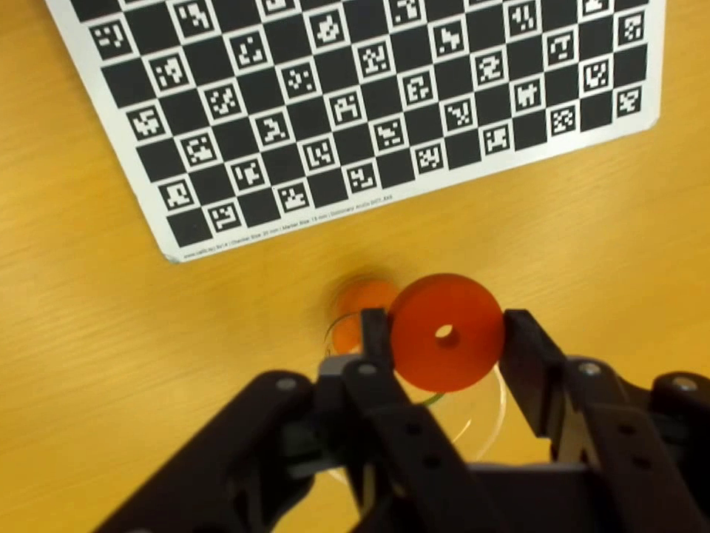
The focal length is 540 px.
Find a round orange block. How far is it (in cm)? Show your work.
Pixel: (447, 359)
Edges: (444, 274), (450, 392)
Apparent span = sqrt((450 - 444)^2 + (392 - 274)^2) = 118 px
Physical span: about 3.5 cm
Distance from the camera = focal length * physical span / apparent span = 540 * 3.5 / 118 = 16.0 cm
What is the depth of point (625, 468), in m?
0.087
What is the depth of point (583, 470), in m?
0.096
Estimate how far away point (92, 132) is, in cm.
28.2
